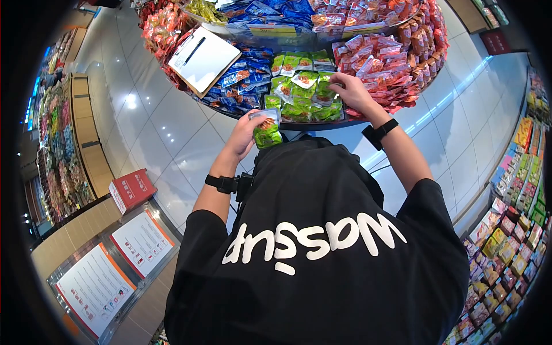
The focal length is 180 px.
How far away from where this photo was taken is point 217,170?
14.42 inches

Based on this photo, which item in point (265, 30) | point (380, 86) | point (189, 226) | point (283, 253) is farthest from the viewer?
point (380, 86)

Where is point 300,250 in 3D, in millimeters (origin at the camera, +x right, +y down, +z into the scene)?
(16, 97, 203)

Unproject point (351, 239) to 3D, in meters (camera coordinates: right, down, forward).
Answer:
(0.080, 0.085, 0.199)

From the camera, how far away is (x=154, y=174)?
61.81 inches

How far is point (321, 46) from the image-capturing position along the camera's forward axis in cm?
51.4

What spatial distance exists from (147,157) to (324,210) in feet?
6.898

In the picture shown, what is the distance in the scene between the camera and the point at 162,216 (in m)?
1.675

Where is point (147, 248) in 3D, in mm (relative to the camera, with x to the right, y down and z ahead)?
(-1349, 738, 1183)

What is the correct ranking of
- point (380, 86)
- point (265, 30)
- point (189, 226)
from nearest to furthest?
point (189, 226), point (265, 30), point (380, 86)

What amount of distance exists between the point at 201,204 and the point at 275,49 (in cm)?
59.2

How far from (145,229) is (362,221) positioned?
197.0 centimetres

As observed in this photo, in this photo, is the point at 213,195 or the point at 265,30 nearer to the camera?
the point at 213,195

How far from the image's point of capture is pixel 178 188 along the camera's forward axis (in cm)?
153.8

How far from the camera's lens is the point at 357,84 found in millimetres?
376

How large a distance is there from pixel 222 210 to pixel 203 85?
0.460 meters

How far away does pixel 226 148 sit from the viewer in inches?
14.45

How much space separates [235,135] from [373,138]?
1.106 ft

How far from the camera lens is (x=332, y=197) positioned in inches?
11.34

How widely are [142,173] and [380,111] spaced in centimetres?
215.9

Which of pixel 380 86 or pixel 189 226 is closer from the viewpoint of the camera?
pixel 189 226

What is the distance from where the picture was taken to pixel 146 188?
1438mm

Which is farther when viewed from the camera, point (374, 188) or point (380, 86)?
point (380, 86)
